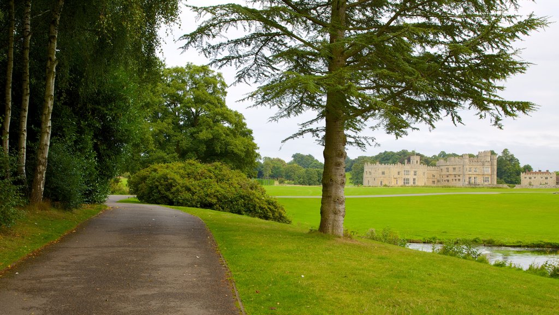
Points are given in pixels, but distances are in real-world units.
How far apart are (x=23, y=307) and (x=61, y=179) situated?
380 inches

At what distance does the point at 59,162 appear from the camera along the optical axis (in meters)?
13.9

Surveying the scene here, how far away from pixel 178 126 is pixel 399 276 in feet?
110

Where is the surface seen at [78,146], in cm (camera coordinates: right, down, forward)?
(-763, -42, 1553)

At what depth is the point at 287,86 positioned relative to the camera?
29.6 feet

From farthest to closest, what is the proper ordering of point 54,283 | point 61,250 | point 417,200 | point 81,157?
point 417,200 > point 81,157 > point 61,250 > point 54,283

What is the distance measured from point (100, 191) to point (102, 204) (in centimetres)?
229

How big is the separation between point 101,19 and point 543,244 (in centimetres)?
2347

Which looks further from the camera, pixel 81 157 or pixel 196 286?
pixel 81 157

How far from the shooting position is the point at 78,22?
12.4 m

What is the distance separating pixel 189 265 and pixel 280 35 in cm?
757

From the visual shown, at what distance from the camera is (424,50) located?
11367 millimetres

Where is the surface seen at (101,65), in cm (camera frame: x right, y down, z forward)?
(-585, -303, 1348)

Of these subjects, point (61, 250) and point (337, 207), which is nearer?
point (61, 250)

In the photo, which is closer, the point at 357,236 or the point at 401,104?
the point at 401,104

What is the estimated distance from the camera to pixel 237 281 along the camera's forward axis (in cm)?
670

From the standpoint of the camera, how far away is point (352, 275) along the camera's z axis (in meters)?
7.50

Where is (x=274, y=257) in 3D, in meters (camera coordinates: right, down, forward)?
(-0.10, 2.13, 8.70)

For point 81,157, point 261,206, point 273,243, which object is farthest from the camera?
point 261,206

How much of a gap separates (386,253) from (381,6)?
283 inches

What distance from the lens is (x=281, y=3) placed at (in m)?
12.4

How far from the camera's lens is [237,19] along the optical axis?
11.2m

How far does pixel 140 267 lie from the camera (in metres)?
7.59
